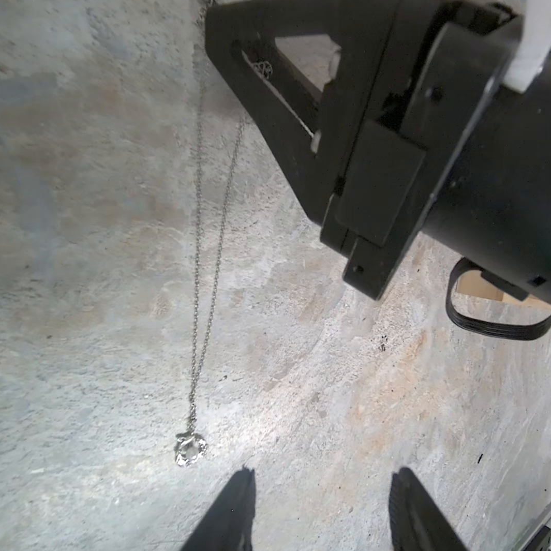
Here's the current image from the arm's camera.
(1) Report the distance the small shiny pendant at [191, 448] lies ahead of the fingertips along the gripper's heading. Roughly is fine.
Solution: Around 2 in.
(2) Left of the end effector or right of it, where's the small shiny pendant at [191, 448]?
Solution: Left.
